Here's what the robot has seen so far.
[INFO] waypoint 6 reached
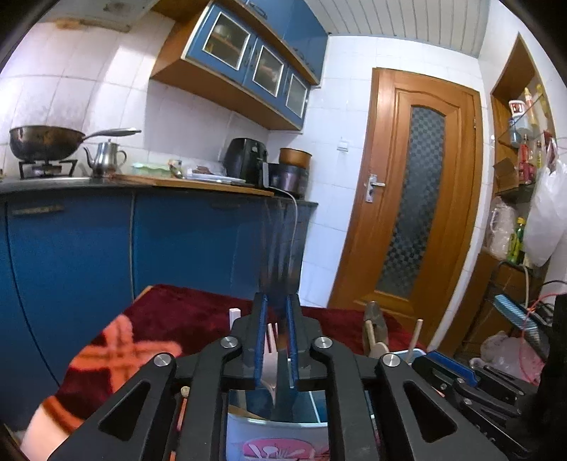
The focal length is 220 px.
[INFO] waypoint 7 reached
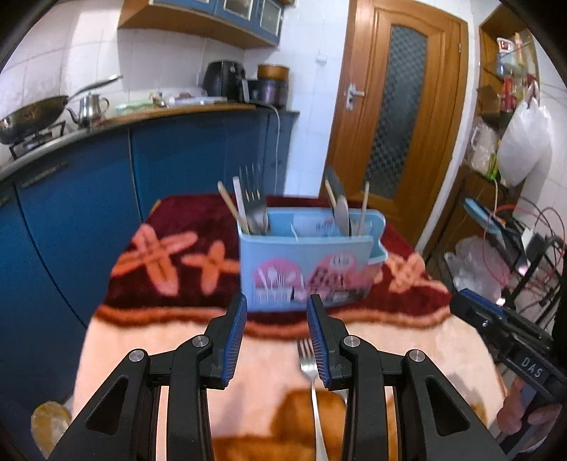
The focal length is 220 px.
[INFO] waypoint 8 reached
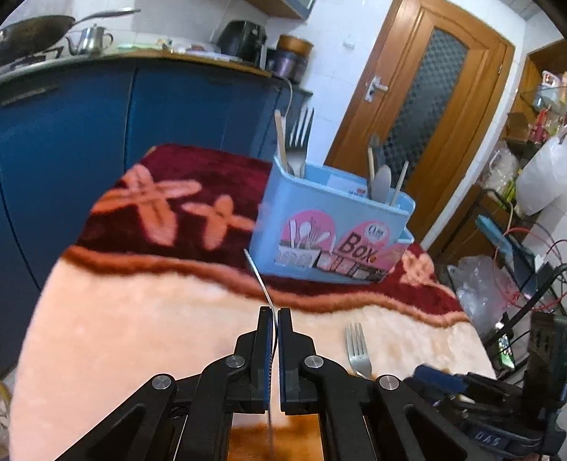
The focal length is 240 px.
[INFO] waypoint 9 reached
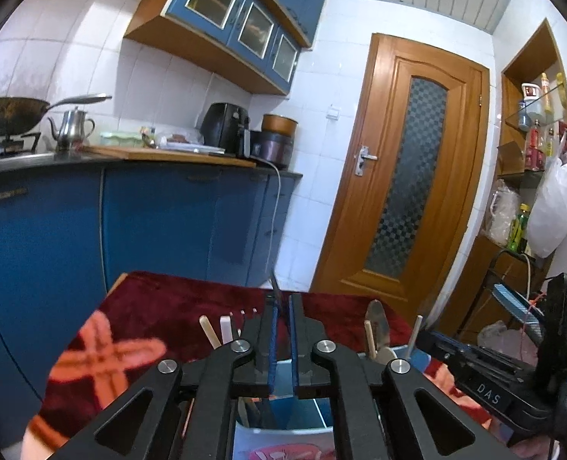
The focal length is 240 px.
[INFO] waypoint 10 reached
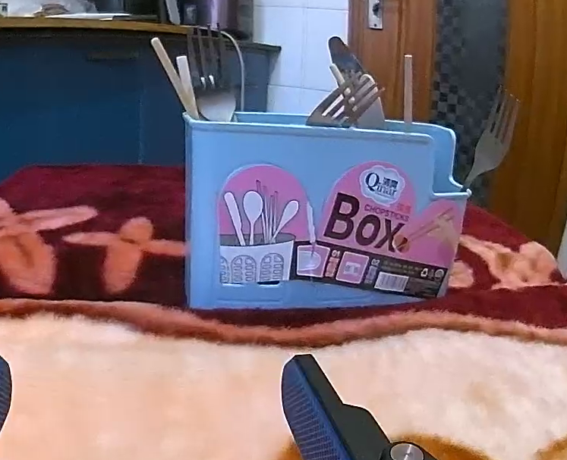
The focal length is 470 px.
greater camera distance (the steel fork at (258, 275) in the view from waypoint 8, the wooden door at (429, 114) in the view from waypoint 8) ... The wooden door.
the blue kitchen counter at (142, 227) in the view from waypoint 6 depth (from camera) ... 0.5 metres.
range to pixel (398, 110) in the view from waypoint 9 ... 1.1 metres.
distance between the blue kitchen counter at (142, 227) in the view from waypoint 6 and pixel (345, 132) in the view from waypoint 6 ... 1.4 metres.
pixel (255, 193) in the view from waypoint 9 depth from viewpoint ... 1.1 metres.
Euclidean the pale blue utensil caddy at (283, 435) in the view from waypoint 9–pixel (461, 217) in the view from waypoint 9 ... 1.5 metres.
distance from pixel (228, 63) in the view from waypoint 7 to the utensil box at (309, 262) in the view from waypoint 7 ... 1.2 metres.
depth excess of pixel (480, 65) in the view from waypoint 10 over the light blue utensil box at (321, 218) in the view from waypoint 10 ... 1.1 metres.
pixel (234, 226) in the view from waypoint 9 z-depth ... 1.1 metres.
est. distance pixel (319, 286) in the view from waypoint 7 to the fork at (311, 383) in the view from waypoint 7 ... 0.1 metres.
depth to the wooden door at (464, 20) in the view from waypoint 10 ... 1.3 metres.
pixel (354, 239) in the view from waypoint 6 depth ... 1.3 metres.
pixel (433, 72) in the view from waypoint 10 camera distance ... 1.4 metres.
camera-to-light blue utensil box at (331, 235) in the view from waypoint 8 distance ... 0.2 metres.
